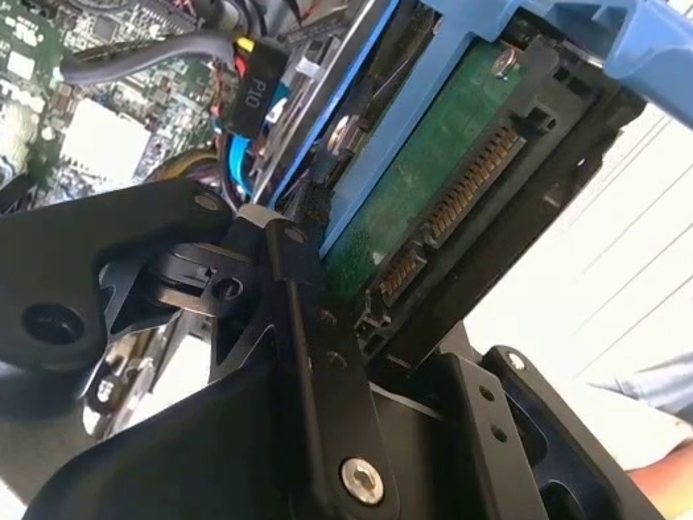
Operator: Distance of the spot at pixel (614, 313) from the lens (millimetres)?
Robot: It's about 443 mm away.
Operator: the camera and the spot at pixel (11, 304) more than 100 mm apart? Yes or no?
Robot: no
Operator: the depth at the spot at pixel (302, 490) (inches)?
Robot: Close to 2.5 in.
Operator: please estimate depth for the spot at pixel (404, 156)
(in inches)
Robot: Roughly 4.6 in.
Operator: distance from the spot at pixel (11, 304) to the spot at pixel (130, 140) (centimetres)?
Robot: 28.1 cm
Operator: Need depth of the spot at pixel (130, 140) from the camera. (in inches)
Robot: 12.5 in.
